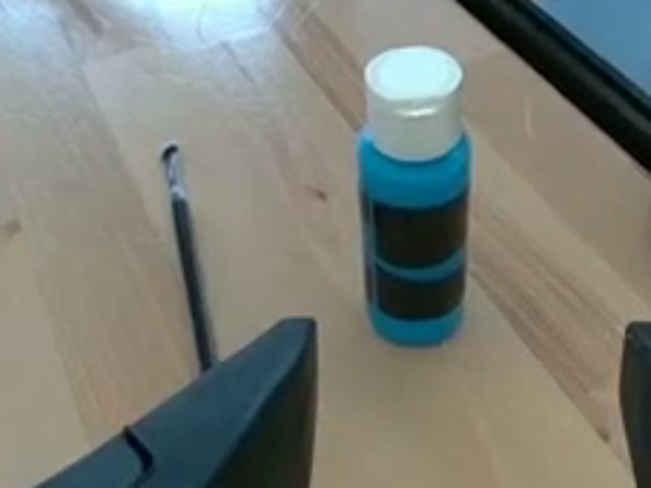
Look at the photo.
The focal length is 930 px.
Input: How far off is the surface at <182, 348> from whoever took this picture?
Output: 32.0 cm
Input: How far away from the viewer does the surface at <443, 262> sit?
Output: 28.7 cm
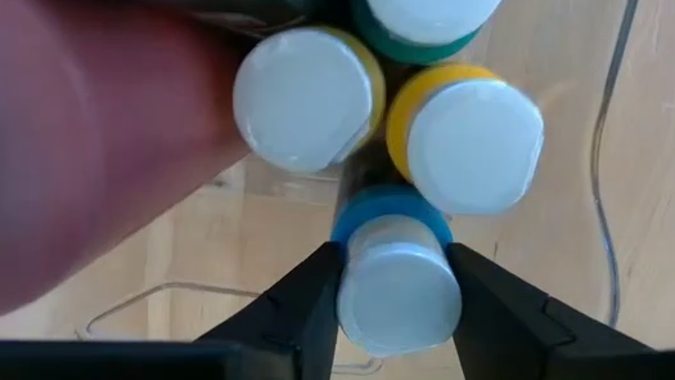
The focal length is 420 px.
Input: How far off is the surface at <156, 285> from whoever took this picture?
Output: 21.1 cm
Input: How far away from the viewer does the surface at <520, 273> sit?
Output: 19.6 cm
